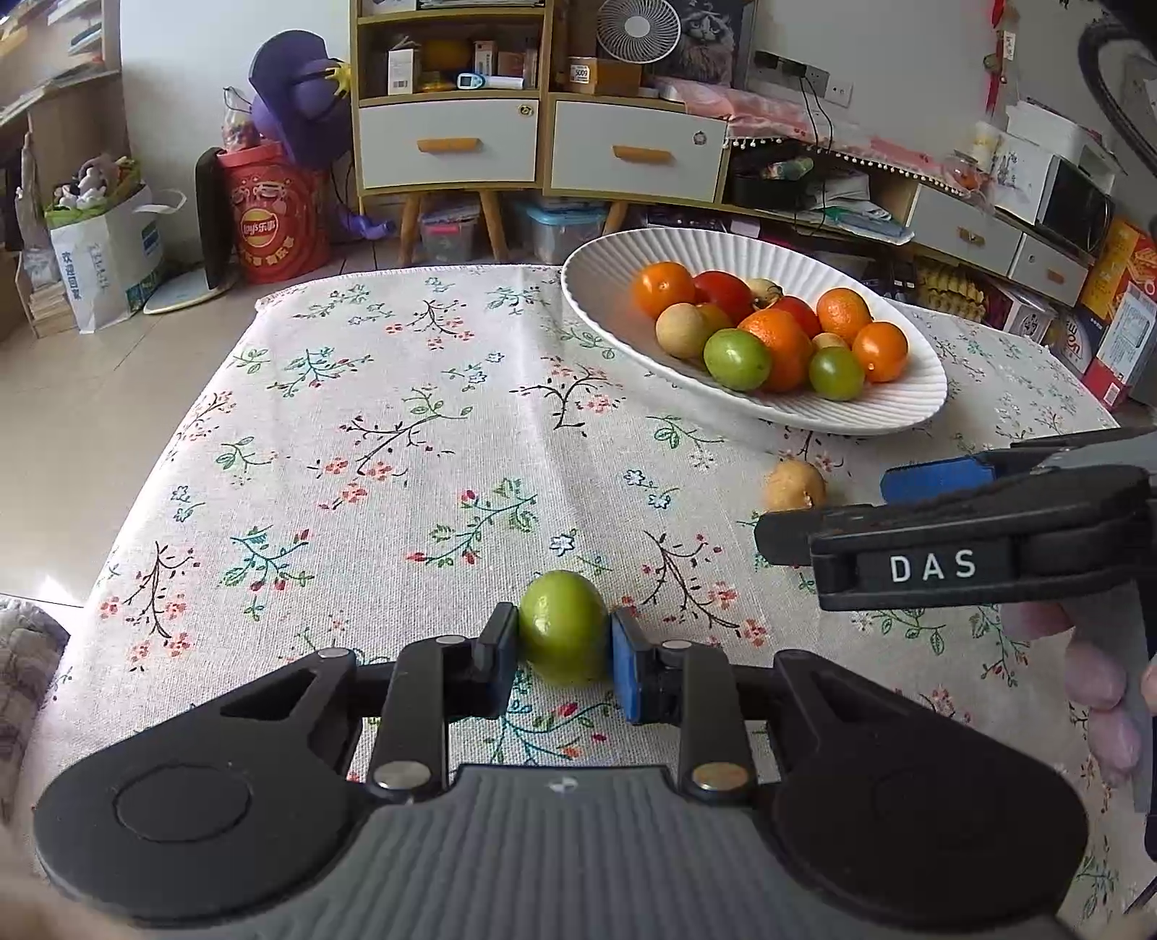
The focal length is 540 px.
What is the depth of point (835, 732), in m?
0.064
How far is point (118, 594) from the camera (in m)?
0.148
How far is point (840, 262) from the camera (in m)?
1.087
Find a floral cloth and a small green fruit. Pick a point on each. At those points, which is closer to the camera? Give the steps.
Floral cloth: pixel (406, 449), depth ≈ 20.9 cm
Small green fruit: pixel (562, 625), depth ≈ 13.3 cm
Comparison: 13.3 < 20.9
Answer: small green fruit
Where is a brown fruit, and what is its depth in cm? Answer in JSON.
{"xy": [794, 485], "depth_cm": 18.2}
